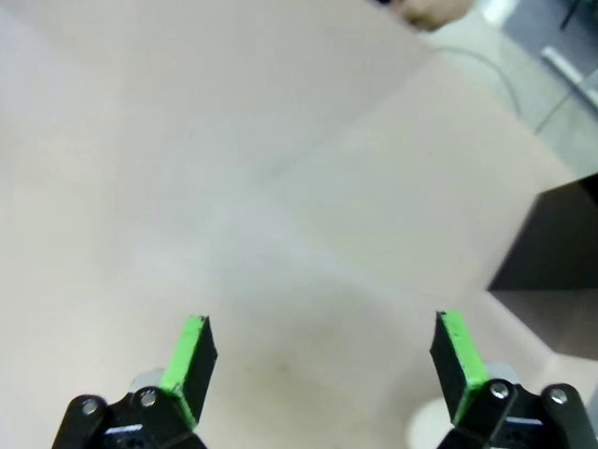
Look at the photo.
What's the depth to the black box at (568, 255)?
0.231 m
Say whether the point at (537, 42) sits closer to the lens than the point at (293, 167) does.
Nope
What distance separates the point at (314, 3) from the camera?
0.325 m
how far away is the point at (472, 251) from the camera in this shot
0.311 m
